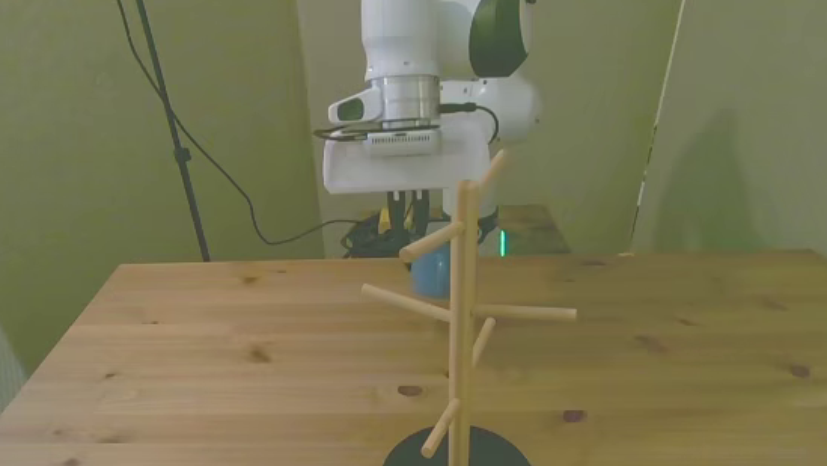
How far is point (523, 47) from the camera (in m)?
0.702
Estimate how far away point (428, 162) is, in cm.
69.0
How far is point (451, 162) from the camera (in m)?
0.687
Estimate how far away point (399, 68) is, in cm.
64.4
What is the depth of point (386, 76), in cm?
64.8
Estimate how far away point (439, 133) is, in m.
0.680
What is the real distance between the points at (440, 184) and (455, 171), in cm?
2.3
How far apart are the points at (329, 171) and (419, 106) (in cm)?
12.9
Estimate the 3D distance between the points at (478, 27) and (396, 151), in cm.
16.7
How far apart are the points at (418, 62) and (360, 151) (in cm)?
11.7
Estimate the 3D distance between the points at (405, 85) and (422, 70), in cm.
2.5
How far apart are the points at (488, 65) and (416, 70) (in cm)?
10.5
